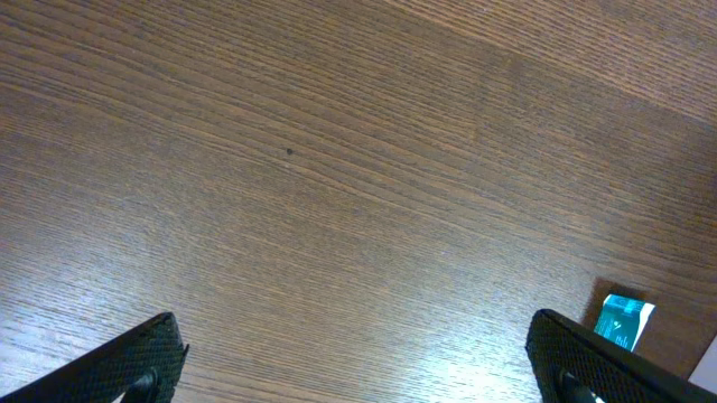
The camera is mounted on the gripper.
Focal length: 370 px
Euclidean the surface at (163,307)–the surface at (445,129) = 20.6 centimeters
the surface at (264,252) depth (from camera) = 22.3 centimeters
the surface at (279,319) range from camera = 23.3 centimeters
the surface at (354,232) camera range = 22.2 centimeters
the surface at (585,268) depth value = 23.2 centimeters
